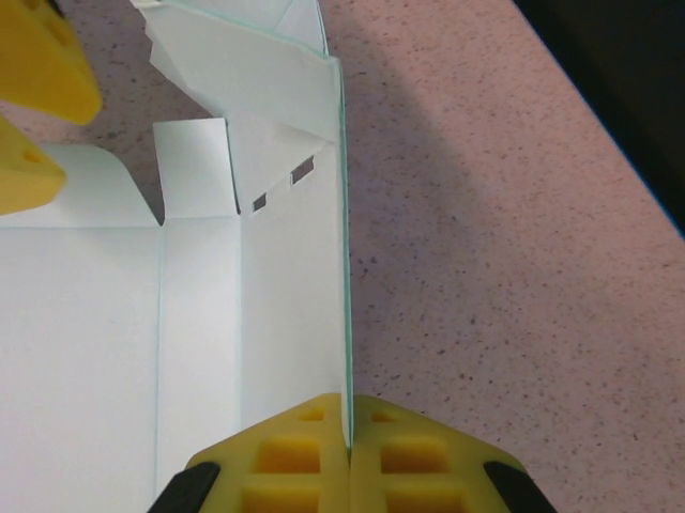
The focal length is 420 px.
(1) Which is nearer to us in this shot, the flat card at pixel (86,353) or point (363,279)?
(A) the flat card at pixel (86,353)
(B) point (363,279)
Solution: A
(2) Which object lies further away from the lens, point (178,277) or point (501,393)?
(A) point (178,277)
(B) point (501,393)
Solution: B
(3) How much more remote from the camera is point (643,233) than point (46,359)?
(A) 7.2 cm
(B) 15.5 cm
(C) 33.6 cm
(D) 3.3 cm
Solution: B
